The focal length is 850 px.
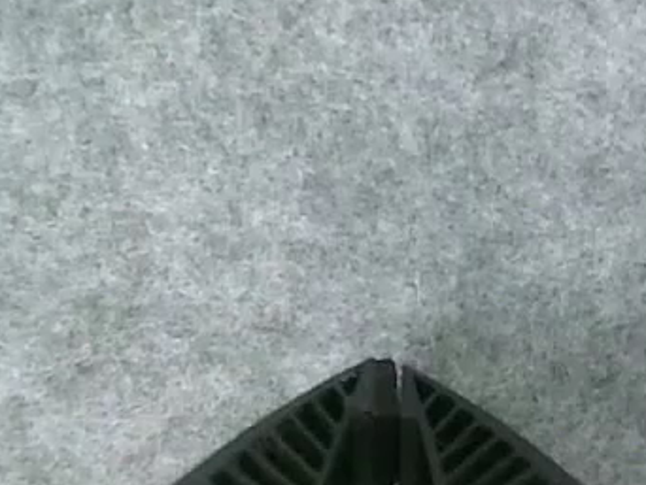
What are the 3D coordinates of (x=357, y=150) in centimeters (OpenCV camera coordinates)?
(0.6, -1.5, 14.3)

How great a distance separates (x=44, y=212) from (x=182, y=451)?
46 mm

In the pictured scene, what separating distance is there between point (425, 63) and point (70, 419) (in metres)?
0.08

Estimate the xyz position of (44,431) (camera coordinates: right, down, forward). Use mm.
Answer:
(-44, 31, 147)

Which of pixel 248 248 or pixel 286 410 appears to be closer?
pixel 286 410

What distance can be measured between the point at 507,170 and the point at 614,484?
53 millimetres

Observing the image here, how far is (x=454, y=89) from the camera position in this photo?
141 millimetres

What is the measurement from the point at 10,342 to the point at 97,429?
2.0 cm

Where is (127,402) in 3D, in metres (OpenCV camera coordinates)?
(-0.031, 0.026, 0.145)

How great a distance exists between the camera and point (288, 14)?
148 millimetres

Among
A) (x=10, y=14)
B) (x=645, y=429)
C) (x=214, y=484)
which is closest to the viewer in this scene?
(x=214, y=484)

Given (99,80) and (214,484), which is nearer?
(214,484)

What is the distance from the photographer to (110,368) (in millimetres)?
146

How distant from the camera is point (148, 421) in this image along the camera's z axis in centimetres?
14.4

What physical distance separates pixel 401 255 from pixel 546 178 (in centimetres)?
2.7

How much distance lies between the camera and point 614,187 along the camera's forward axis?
0.13m

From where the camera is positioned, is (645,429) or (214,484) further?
(645,429)

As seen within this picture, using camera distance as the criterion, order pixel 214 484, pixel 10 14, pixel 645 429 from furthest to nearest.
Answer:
pixel 10 14 → pixel 645 429 → pixel 214 484

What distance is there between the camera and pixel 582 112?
0.449ft

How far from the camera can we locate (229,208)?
14.5 centimetres

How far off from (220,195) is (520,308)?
53mm

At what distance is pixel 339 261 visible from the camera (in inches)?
5.56

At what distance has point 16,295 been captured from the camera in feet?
0.49
